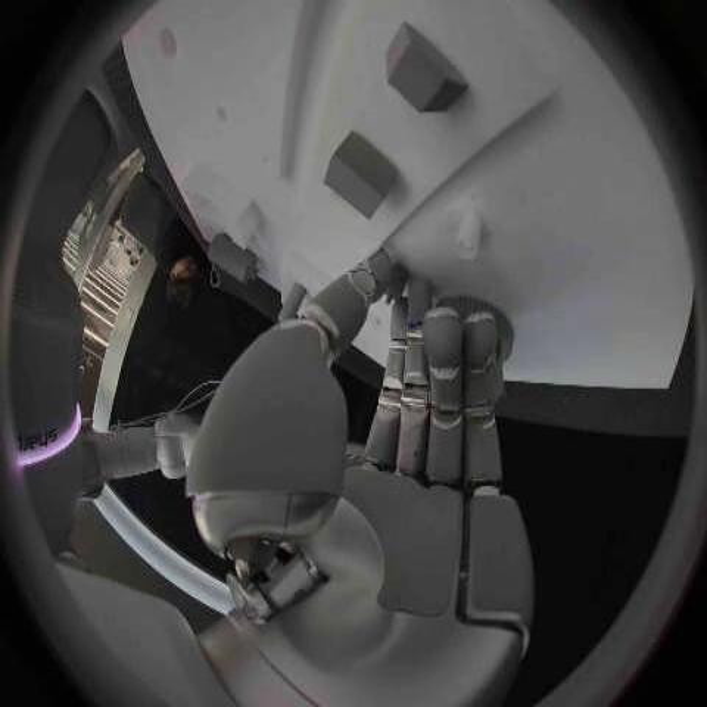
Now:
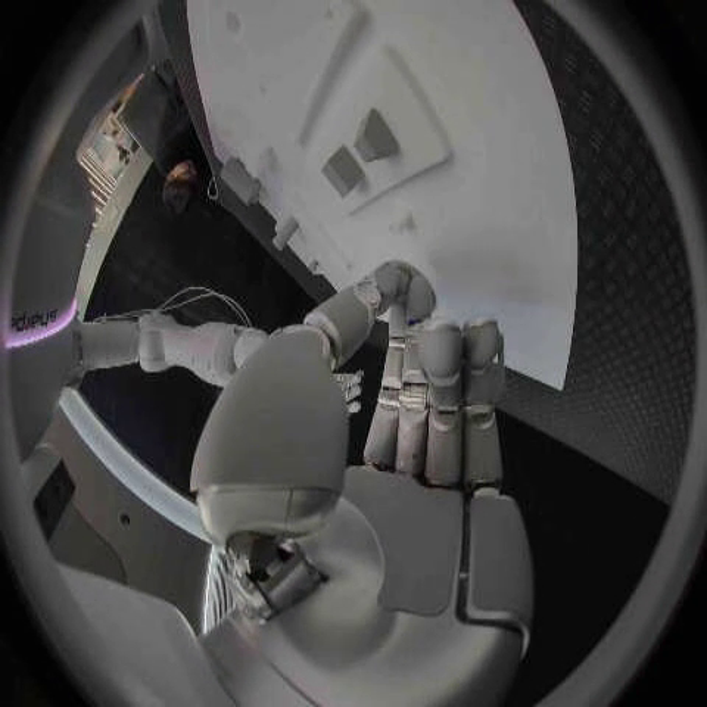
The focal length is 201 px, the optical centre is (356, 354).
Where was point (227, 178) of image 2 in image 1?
[217, 258]
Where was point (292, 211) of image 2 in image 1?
[294, 276]
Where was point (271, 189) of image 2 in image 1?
[267, 256]
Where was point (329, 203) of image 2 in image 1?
[341, 248]
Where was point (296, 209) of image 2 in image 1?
[299, 273]
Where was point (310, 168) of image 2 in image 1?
[305, 206]
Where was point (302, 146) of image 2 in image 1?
[289, 176]
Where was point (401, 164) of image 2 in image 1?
[470, 120]
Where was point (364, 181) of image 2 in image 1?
[398, 184]
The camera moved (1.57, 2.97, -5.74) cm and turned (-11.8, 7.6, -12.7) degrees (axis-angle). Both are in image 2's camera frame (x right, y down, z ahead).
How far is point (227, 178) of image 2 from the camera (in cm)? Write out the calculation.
Same point in image 1: (217, 258)
Lens distortion: too large to triangulate
Depth ≈ 21.0 cm
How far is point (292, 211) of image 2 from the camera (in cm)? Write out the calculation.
Same point in image 1: (294, 276)
Lens distortion: too large to triangulate
Depth ≈ 21.5 cm
